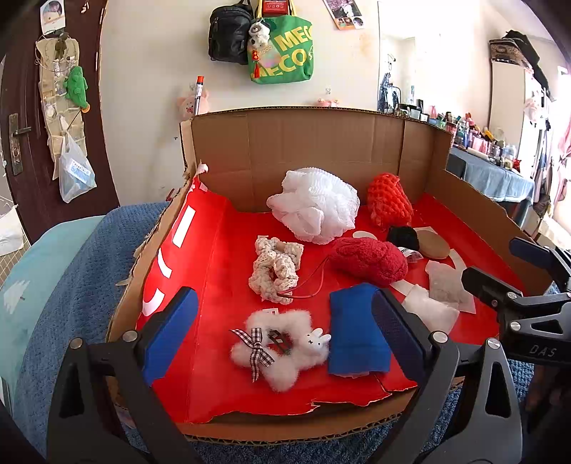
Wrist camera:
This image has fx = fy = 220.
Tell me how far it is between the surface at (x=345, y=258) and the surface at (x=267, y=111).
182 millimeters.

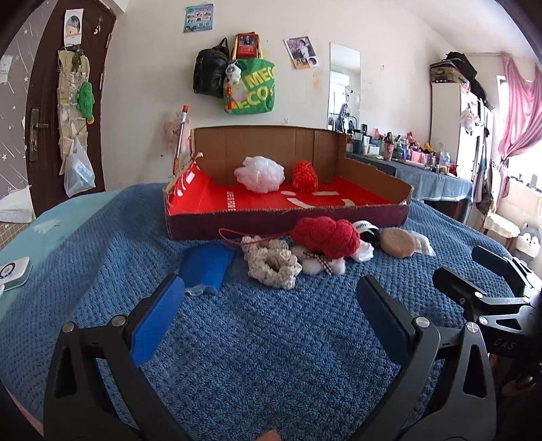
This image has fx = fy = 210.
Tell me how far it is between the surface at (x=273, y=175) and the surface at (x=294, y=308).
289 millimeters.

